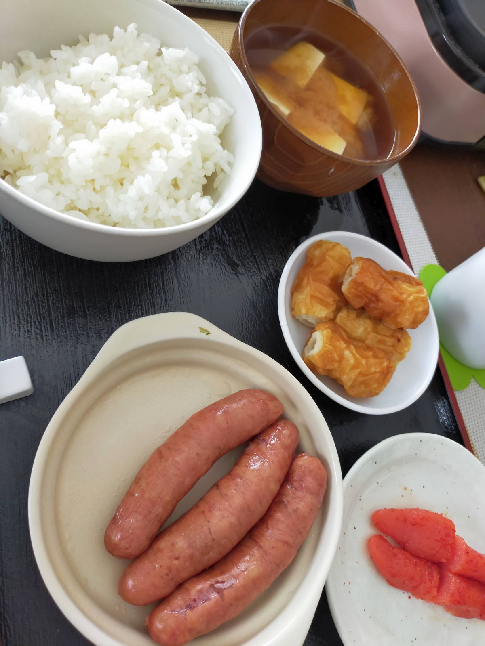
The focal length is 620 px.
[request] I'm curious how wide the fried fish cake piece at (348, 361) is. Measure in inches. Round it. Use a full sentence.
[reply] From the image, the width of the fried fish cake piece at (348, 361) is estimated at 1in.
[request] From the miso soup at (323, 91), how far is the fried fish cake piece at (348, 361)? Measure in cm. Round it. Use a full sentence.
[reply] Taking depth into account, the miso soup at (323, 91) and the fried fish cake piece at (348, 361) are 15cm apart.
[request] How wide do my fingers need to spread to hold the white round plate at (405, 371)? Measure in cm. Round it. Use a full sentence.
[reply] Measured across, the white round plate at (405, 371) comes to 10cm.
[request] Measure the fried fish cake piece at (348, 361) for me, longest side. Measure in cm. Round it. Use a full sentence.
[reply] The actual length of the fried fish cake piece at (348, 361) is close to 5cm.
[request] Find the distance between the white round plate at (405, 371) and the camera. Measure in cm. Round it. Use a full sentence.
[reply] Measured from the camera, the white round plate at (405, 371) is 34cm away.
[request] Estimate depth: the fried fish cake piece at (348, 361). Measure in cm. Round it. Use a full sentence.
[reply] Along the camera's viewing axis, the fried fish cake piece at (348, 361) is 31cm out.
